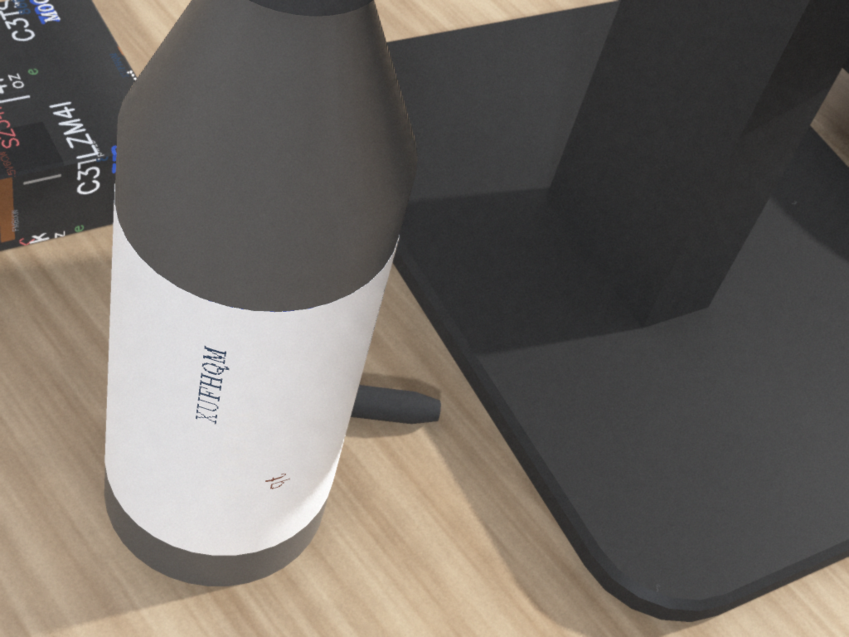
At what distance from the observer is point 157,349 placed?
259 mm

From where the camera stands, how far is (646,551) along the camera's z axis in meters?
0.340

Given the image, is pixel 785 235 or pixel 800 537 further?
pixel 785 235

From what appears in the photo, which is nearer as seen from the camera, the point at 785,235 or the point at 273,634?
the point at 273,634

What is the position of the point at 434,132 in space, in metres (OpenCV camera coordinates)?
(0.003, -0.059, 0.425)

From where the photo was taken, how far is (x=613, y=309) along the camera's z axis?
39.1cm

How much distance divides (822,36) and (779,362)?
0.110 m

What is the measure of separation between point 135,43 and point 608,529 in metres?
0.224

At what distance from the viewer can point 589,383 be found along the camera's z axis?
37.2 cm

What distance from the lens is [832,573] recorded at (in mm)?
359

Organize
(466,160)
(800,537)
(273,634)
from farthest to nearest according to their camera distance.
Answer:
(466,160), (800,537), (273,634)

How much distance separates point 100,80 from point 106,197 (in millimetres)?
34

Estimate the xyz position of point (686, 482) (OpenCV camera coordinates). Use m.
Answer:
(0.070, 0.044, 0.356)

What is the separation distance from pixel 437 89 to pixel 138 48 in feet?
0.324

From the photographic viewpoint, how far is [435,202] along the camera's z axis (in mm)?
405

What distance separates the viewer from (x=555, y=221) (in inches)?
16.15

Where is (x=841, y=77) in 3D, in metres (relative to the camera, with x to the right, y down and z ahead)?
(0.158, -0.091, 0.507)

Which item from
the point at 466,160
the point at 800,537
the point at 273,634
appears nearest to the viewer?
the point at 273,634

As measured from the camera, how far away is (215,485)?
28.7cm

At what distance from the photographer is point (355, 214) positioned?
234 mm

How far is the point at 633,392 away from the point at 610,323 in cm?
2.5

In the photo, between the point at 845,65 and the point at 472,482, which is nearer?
the point at 845,65

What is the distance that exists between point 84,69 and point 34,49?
16 millimetres
